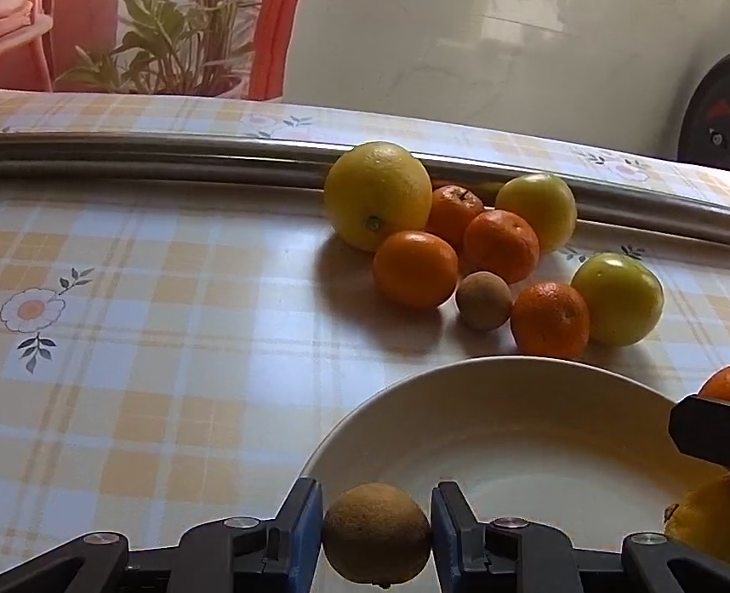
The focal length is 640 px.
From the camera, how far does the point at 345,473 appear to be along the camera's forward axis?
7.80 inches

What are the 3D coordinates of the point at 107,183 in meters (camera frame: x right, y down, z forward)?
(-0.152, -0.069, 0.353)

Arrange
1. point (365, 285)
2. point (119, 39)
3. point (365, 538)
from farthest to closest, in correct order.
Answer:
1. point (119, 39)
2. point (365, 285)
3. point (365, 538)

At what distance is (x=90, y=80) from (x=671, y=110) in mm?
1373

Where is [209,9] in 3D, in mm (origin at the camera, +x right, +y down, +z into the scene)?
(-260, -486, 977)

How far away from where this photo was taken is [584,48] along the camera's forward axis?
1.399 meters

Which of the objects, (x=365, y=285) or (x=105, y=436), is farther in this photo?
(x=365, y=285)

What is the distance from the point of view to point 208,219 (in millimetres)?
337

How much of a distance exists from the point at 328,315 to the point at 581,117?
4.692ft

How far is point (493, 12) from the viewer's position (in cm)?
134.0

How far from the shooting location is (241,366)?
25.6 centimetres

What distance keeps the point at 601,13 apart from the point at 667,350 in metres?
1.317

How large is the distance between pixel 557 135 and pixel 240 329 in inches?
57.04

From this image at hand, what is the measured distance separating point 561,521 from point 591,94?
148.0 cm

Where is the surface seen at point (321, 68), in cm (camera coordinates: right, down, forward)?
(-10.0, -51.9, 138.4)

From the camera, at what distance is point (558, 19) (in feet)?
4.445

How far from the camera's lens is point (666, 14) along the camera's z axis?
52.58 inches

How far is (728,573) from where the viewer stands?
76 mm

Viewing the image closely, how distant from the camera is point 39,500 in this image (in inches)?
7.50

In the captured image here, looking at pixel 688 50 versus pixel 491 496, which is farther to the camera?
pixel 688 50

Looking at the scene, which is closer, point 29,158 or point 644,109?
point 29,158

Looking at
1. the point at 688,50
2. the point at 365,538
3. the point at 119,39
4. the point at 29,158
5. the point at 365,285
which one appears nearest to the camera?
the point at 365,538

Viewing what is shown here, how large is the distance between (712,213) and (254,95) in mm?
971
